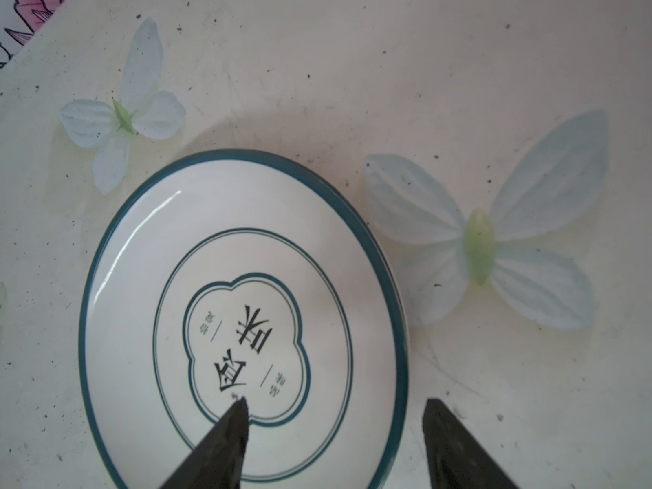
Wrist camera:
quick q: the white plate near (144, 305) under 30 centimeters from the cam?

Yes

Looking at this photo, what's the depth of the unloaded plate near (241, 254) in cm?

Around 14.2 centimeters

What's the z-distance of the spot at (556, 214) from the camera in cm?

Around 11.5 centimeters

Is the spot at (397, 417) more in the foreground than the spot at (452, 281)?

Yes

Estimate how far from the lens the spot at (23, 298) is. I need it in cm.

Around 22.6 centimeters

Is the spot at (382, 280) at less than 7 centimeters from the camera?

No

